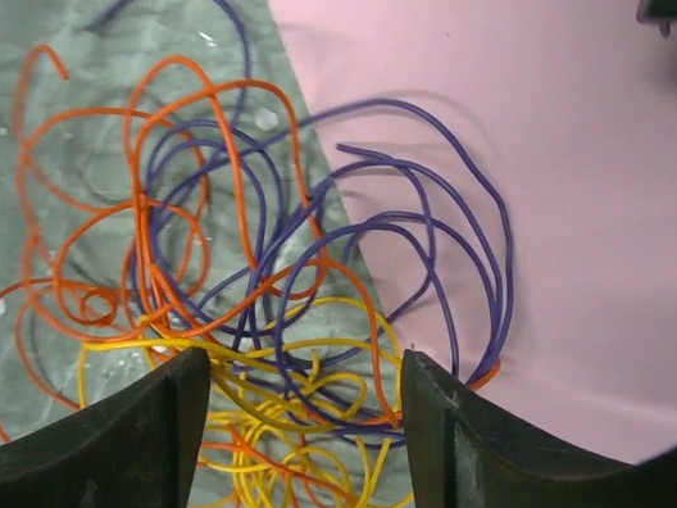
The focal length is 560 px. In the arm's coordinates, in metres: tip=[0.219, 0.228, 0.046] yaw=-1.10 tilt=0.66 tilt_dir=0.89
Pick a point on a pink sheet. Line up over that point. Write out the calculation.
Pink sheet: at (664, 146)
Where the gripper would land: (343, 321)
Offset right in the image: about 0.087 m
Offset up in the image: about 0.057 m
Image right, in the arm's axes = (cos(yaw), sin(yaw)) = (cos(-1.10), sin(-1.10)) = (0.454, -0.891)
Image up, in the arm's axes = (-sin(yaw), cos(yaw)) = (0.891, 0.454)
Move = offset right * image right + offset up * image up = 0.087 * (0.454, -0.891) + 0.057 * (0.891, 0.454) = (0.090, -0.052) m
Goal = tip + move = (0.219, 0.228) + (0.090, -0.052) = (0.309, 0.176) m
Distance to move = sqrt(0.090^2 + (-0.052)^2) = 0.104 m
Lined up already (within 0.02 m)? 0.104 >= 0.02, so no
